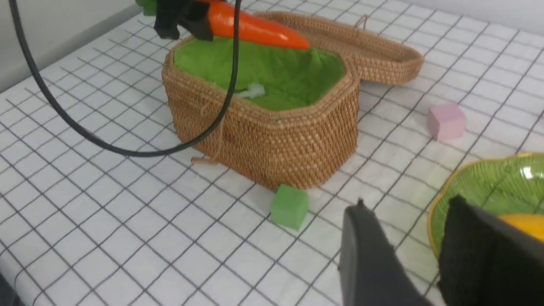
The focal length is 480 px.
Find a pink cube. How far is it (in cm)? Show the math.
Location: (447, 120)
Edge pixels: (443, 103), (449, 139)
Size in the image = √((449 - 443)² + (139 - 103)²) = 36 px
True size ≈ 5.0 cm
Depth = focal length × true size / size in the image = 480 × 5.0 / 36 = 66.7 cm
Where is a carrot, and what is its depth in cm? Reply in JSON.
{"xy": [262, 32], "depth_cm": 53.4}
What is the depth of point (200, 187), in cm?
65.5
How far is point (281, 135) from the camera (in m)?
0.553
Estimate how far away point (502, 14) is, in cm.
86.2
